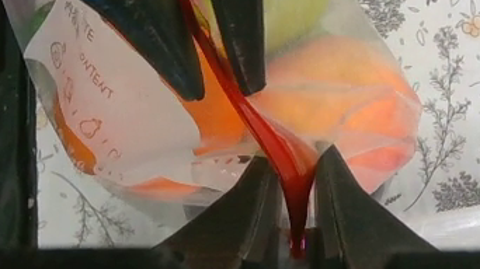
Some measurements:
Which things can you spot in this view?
I can see a translucent bag with orange and yellow-green contents, a red strip, a white paper with writing, dark gripper fingers and a plant-patterned surface.
Along the approach axis, how far is the spot @ (341,101) ahead of the jaws?
Depth-wise, along the approach, the spot @ (341,101) lies in front of the fingers by 1.2 inches.
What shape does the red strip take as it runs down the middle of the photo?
Long, narrow and slightly curved
Which side would I find the spot @ (341,101) on relative to my fingers, left or right?
To line up with the spot @ (341,101), the gripper must shift right.
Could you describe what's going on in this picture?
Dark gripper fingers are close to a twisted red strip at the neck of a translucent bag. Rounded orange and yellow-green things show through the bag, along with a white paper that has handwriting and small drawings on it. It all rests on a pale surface printed with plants.
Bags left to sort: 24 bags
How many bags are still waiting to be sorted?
There are 24 bags left to sort.
